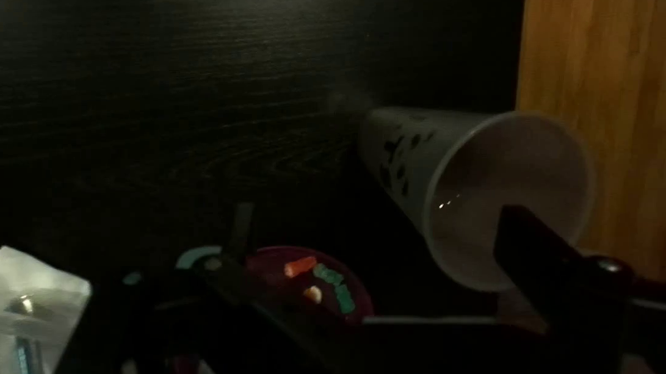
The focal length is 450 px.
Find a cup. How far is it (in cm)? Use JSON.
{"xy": [485, 152], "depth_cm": 30.5}
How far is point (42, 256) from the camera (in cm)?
37.2
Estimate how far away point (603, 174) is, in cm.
133.3
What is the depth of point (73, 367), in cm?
8.1
